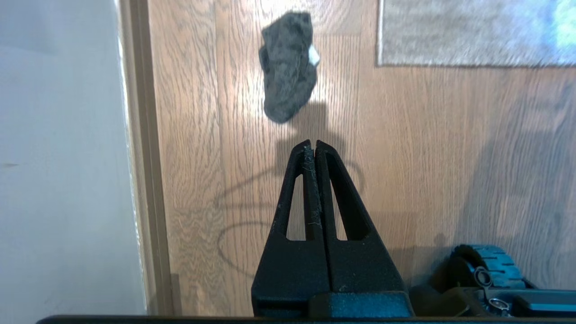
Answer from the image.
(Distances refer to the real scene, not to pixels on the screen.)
Query: how far is it the spot at pixel (29, 257) to the spot at pixel (461, 46)
Result: 668mm.
Query: is the spot at pixel (448, 106) closer than 300mm to the camera
(Y/N)
Result: N.
Query: Find the real distance, not the image one, between the spot at pixel (240, 14) and the spot at pixel (110, 50).
Result: 214mm.
Query: How far away does the spot at pixel (461, 46) sit from the point where this was shot?
Result: 501mm.
Query: Need the farther of the spot at pixel (139, 169) and the spot at pixel (110, 50) from the camera.
Result: The spot at pixel (139, 169).
Query: How far does the camera sit from the spot at pixel (29, 257)?
Result: 305mm.
Query: How far from the spot at pixel (448, 106) is the spot at pixel (139, 169)?
Result: 555mm.
Query: Tell me the distance from the viewpoint to the spot at pixel (451, 105).
Result: 533mm.
